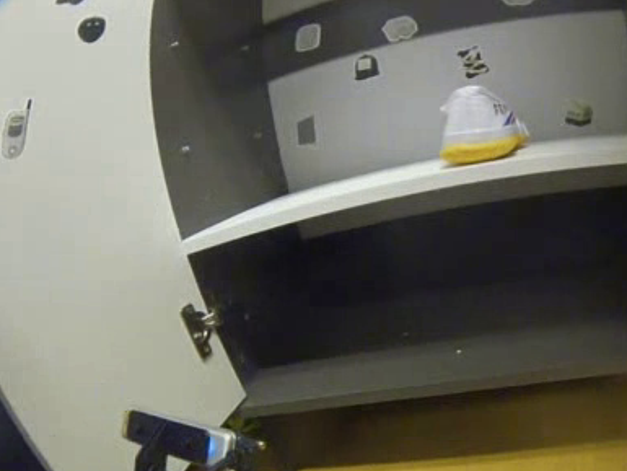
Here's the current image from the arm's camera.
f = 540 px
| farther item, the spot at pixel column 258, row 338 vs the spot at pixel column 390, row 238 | The spot at pixel column 390, row 238 |
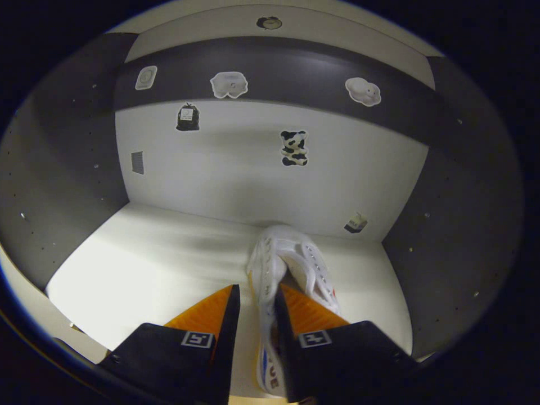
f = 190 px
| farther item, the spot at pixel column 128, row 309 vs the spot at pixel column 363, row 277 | The spot at pixel column 363, row 277 |
